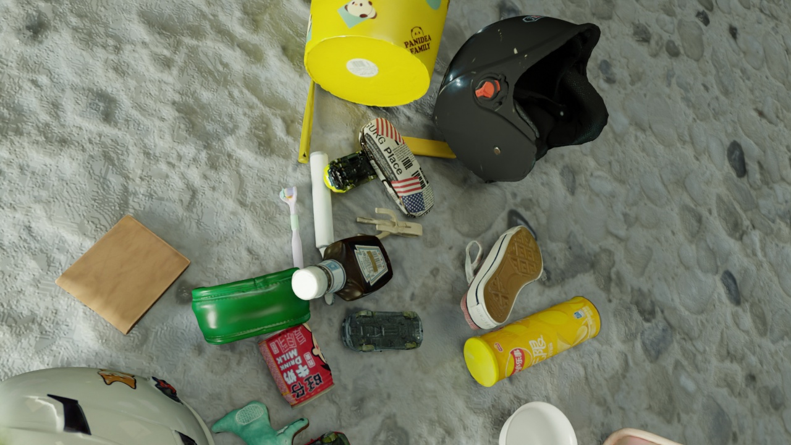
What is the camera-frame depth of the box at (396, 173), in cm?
85.2
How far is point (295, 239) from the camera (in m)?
0.760
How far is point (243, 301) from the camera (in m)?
0.645
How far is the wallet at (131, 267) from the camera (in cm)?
68.4
